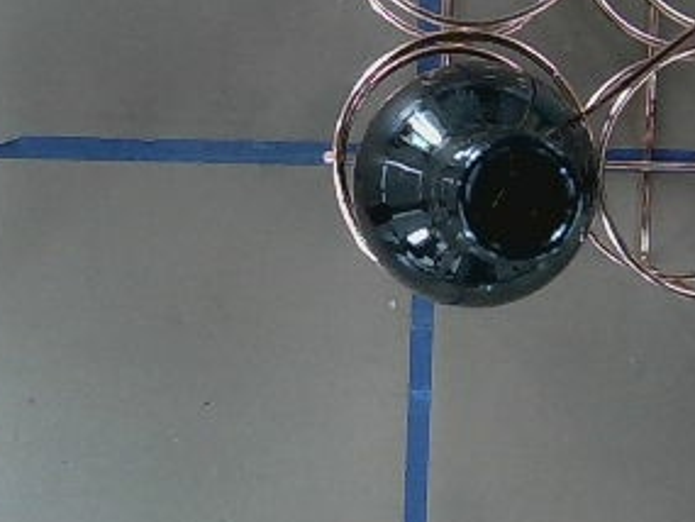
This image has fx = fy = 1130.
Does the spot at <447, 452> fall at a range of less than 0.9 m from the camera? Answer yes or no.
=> Yes
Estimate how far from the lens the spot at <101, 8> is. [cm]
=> 47.6
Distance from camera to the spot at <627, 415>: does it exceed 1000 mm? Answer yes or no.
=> No
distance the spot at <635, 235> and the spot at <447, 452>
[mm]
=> 125
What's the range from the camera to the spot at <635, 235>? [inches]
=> 18.9
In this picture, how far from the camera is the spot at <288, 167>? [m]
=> 0.481
